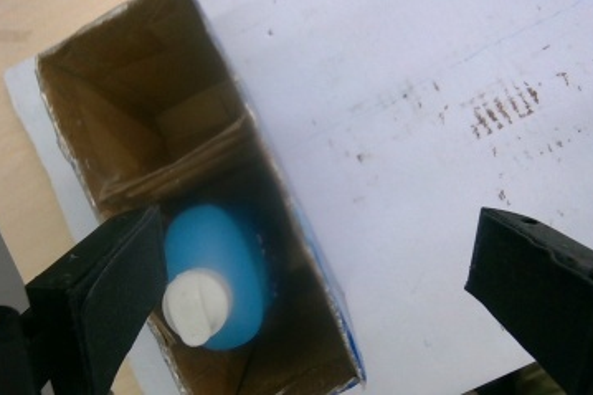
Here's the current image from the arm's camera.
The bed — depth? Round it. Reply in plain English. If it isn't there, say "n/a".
n/a
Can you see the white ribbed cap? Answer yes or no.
yes
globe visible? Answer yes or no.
no
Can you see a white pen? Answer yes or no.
no
